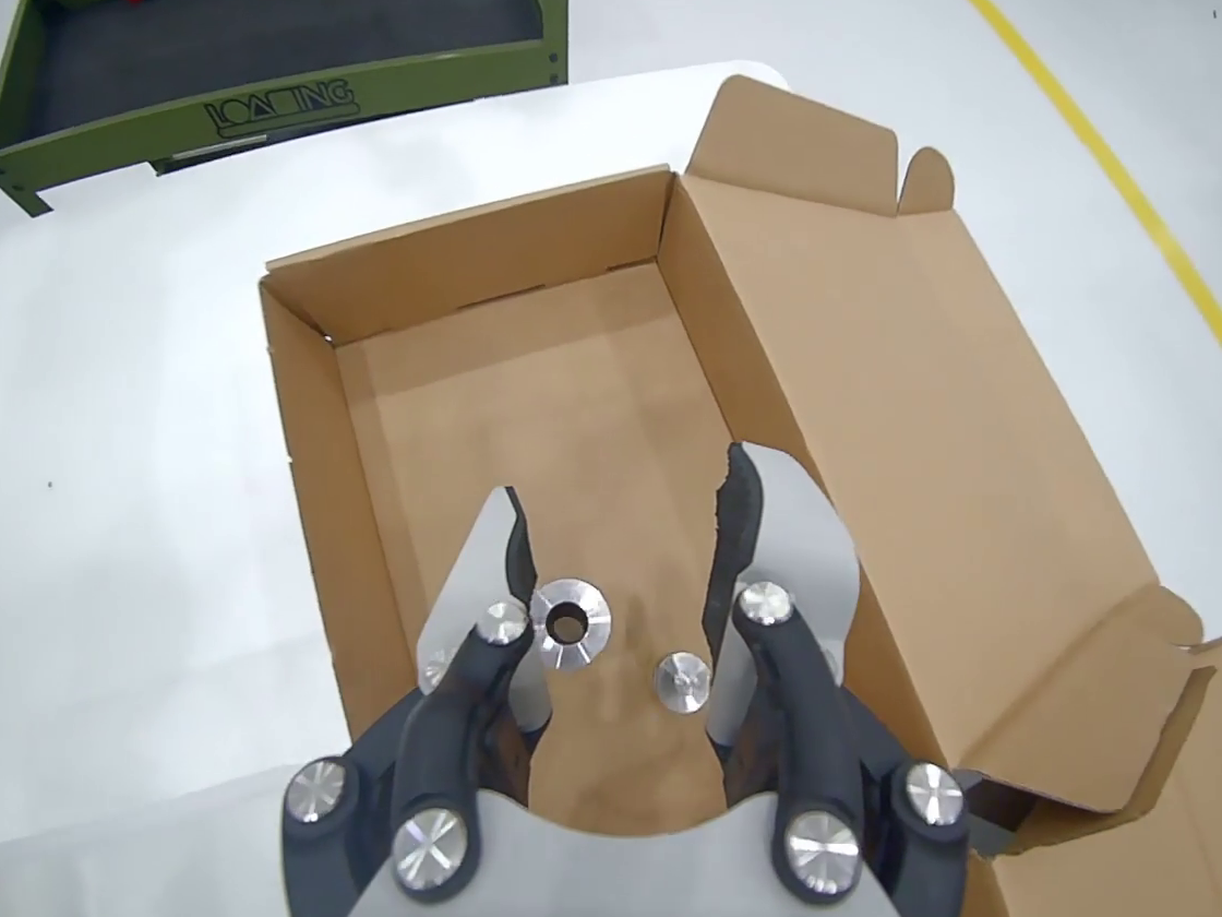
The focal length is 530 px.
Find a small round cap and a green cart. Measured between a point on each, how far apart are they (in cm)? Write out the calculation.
Small round cap: at (683, 680), depth ≈ 26.1 cm
Green cart: at (263, 14), depth ≈ 61.3 cm
Gap in the image plane ≈ 86.9 cm
Depth gap = 61.3 − 26.1 = 35.2 cm
Total distance = √(gap in the image plane² + depth gap²) = √(86.9² + 35.2²) = 93.8 cm
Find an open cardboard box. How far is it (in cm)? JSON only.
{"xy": [472, 373], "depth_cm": 30.6}
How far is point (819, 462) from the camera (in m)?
0.232
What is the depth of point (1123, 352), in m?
1.082
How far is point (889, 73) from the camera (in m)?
1.241
